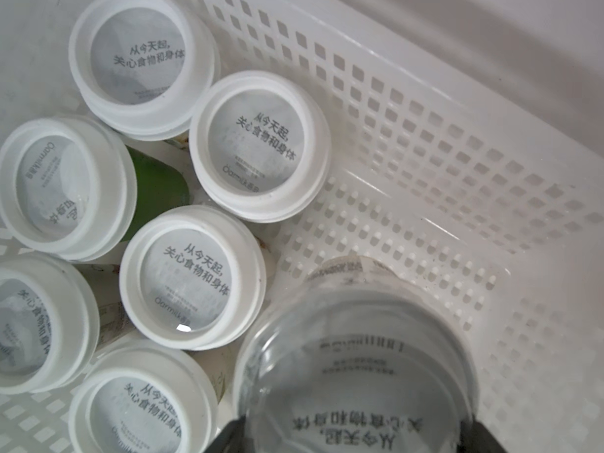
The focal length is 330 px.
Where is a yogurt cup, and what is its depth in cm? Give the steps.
Location: (34, 312)
Edge pixels: (17, 257), (56, 387)
Span in the image = sqrt((56 - 17)^2 + (387 - 257)^2) = 136 px
Real span: about 6.8 cm
Depth = focal length * real span / span in the image = 330 * 6.8 / 136 = 16.5 cm
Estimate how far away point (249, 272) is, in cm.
16.7
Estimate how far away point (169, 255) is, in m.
0.173
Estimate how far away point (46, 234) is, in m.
0.174
